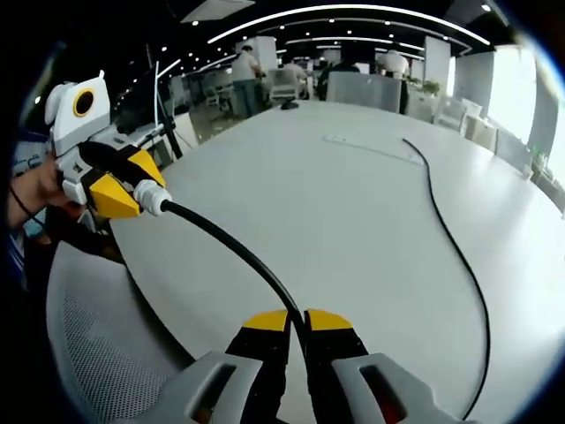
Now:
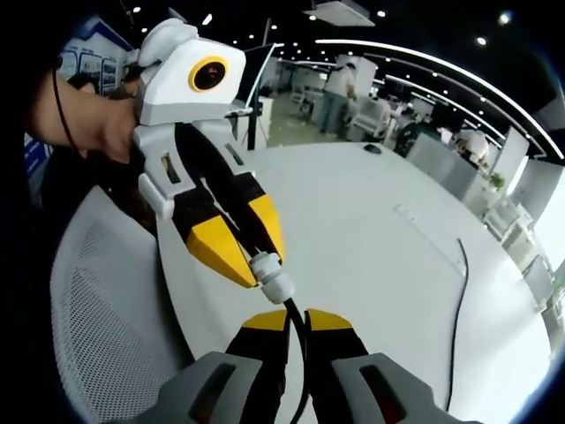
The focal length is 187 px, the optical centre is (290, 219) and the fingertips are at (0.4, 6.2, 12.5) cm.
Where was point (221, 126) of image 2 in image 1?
[108, 131]
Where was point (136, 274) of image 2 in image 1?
[116, 298]
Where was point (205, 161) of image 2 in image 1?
[98, 153]
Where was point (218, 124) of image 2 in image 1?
[106, 130]
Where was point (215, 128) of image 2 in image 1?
[104, 134]
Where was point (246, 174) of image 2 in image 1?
[127, 146]
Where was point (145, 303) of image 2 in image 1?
[131, 320]
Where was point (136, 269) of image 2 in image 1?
[115, 295]
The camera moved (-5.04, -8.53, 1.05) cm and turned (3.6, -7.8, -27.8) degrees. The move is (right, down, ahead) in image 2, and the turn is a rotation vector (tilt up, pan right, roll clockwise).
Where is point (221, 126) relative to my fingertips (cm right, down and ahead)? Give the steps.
Match in image 1: (108, 131)
Lens distortion: too large to triangulate
Depth: about 14.0 cm
Right of the camera: about -6.0 cm
Down from the camera: about -8.1 cm
Offset = (right, down, depth) - fingertips = (-6.0, -8.1, 14.0) - (0.4, 6.2, 12.5) = (-6.4, -14.3, 1.5) cm
Between the fingers? no
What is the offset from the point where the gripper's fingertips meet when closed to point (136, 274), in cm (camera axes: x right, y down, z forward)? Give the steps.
Match in image 1: (116, 298)
Lens distortion: too large to triangulate
Depth: about 20.7 cm
Right of the camera: about -23.9 cm
Down from the camera: about 8.4 cm
Offset = (right, down, depth) - fingertips = (-23.9, 8.4, 20.7) - (0.4, 6.2, 12.5) = (-24.3, 2.2, 8.2) cm
Between the fingers? no
